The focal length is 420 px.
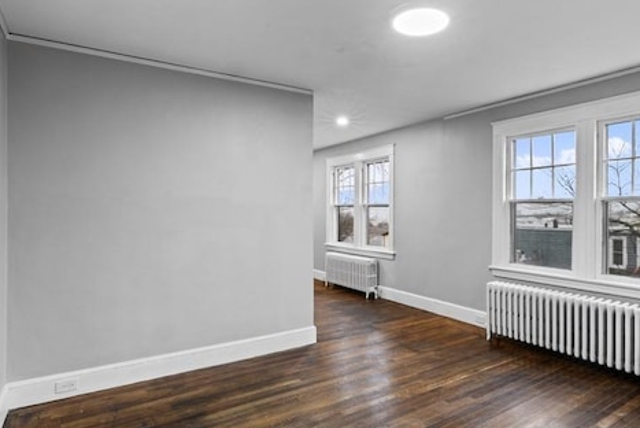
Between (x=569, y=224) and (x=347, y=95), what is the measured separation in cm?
260

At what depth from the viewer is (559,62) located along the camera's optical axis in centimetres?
323

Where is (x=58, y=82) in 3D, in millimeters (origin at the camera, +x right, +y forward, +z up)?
(-1860, 3277, 936)

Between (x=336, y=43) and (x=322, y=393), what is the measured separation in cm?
258

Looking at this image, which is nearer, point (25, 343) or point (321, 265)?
point (25, 343)

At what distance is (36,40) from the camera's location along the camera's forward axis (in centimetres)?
320

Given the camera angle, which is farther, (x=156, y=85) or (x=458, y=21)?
(x=156, y=85)

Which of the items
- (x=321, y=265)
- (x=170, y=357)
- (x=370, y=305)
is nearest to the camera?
(x=170, y=357)

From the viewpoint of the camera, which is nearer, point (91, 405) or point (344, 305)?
point (91, 405)

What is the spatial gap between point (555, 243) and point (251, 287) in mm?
3069

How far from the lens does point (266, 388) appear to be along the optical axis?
3241 millimetres

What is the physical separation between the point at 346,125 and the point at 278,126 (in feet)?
6.12

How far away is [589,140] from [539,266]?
4.49 feet

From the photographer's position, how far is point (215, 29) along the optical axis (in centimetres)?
294

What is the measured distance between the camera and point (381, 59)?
3.34 metres

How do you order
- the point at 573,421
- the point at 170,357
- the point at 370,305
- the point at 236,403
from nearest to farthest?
the point at 573,421, the point at 236,403, the point at 170,357, the point at 370,305

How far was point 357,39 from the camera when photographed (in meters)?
2.97

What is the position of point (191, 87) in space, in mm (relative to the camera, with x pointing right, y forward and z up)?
(-1071, 3733, 1070)

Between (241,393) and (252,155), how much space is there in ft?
6.71

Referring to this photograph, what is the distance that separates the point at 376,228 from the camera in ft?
22.2

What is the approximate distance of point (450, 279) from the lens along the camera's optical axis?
5.15m

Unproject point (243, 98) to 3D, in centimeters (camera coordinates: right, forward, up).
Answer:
(-68, 395, 105)

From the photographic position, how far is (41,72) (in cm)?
323
